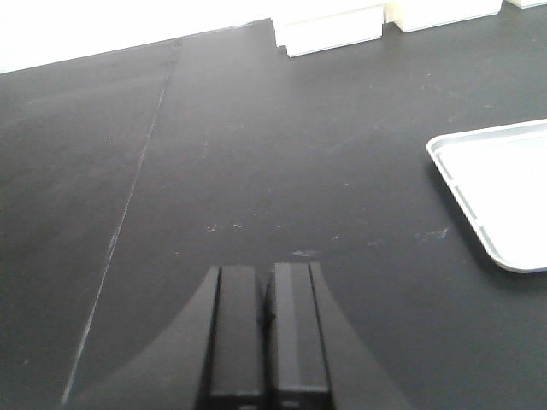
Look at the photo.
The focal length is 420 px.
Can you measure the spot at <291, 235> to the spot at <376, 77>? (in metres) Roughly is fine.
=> About 0.26 m, straight-line.
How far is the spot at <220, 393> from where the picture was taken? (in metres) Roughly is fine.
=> Roughly 0.07 m from the viewpoint.
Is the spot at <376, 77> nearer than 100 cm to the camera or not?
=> Yes
